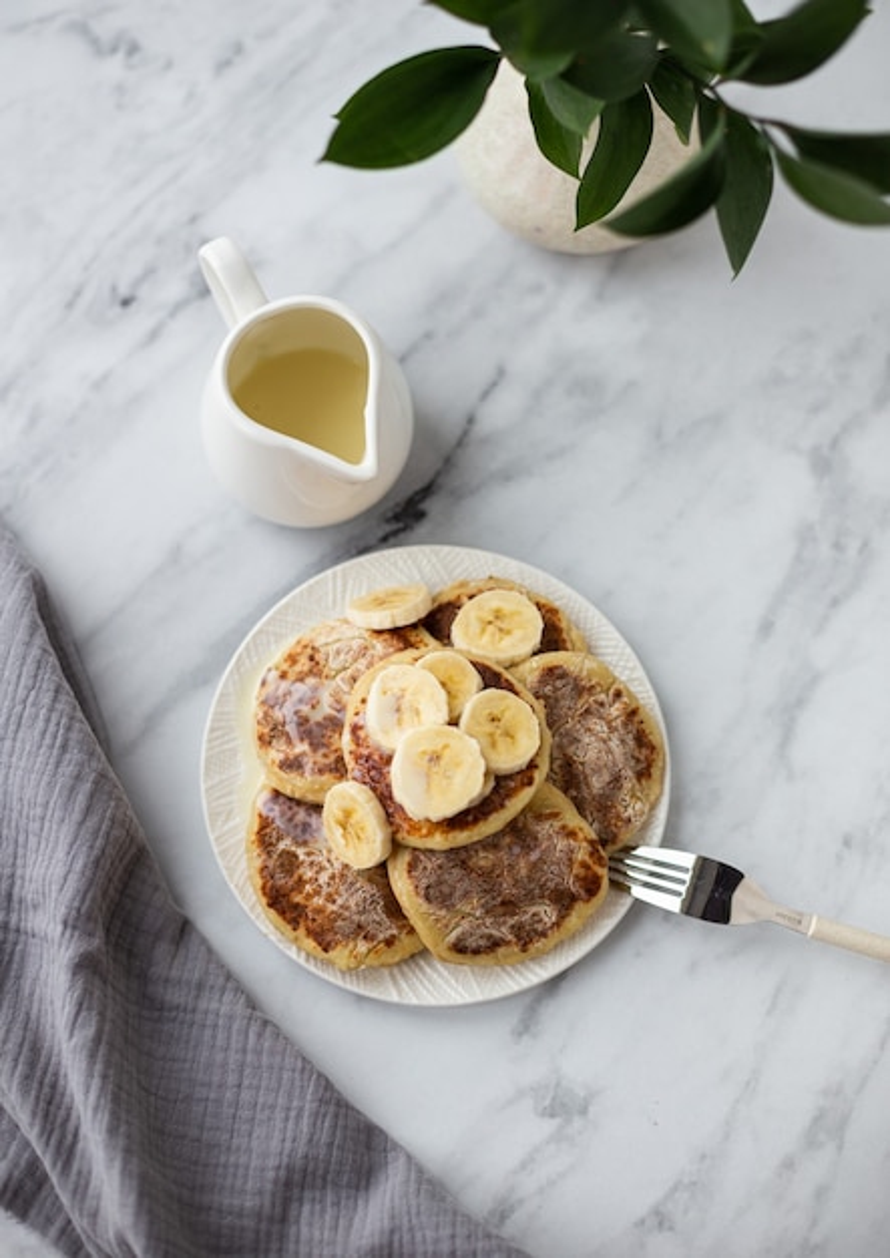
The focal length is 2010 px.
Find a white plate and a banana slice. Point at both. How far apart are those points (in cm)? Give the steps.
White plate: at (246, 768), depth ≈ 89.6 cm
Banana slice: at (436, 772), depth ≈ 82.7 cm
Difference in the image plane ≈ 8.5 cm
Depth difference = 89.6 − 82.7 = 6.9 cm
Total distance = √(difference in the image plane² + depth difference²) = √(8.5² + 6.9²) = 10.9 cm
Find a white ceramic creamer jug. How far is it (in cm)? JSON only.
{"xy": [300, 402], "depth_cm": 88.7}
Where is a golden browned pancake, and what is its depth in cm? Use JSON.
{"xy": [505, 887], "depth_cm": 85.7}
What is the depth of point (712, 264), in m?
0.965
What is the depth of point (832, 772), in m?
0.923
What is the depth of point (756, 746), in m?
0.923
